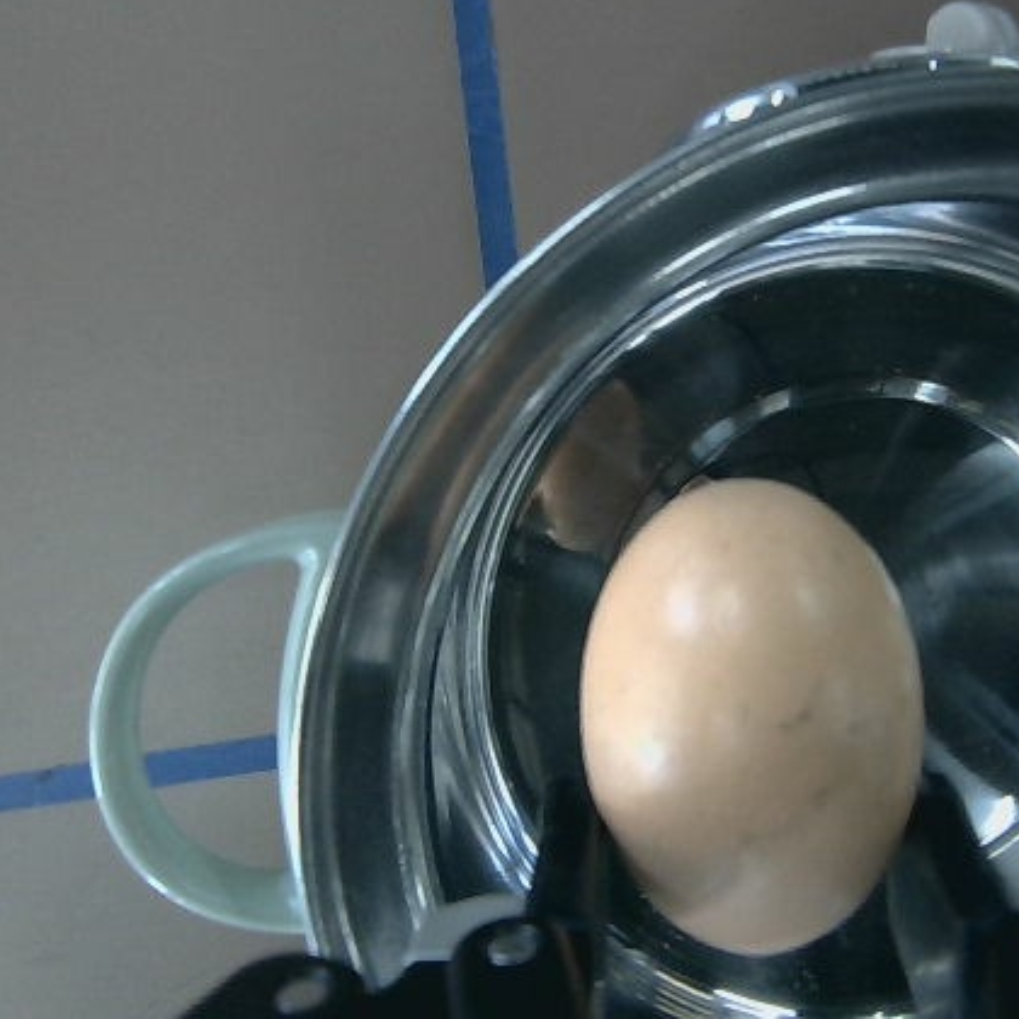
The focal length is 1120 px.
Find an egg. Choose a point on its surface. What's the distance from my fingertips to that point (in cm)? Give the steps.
Where the fingertips would meet: pixel (746, 843), depth ≈ 16.0 cm
Egg: pixel (753, 678), depth ≈ 14.0 cm
Forward = object depth - fingertip depth = 14.0 - 16.0 = -2.0 cm
Right of the fingertips ≈ -0.1 cm
Down from the fingertips ≈ -2.8 cm
Total distance = √(forward² + right² + down²) = √((-2.0)² + (-0.1)² + (-2.8)²) = 3.4 cm
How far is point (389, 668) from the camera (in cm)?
18.9
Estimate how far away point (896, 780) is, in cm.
14.6
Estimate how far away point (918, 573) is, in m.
0.303
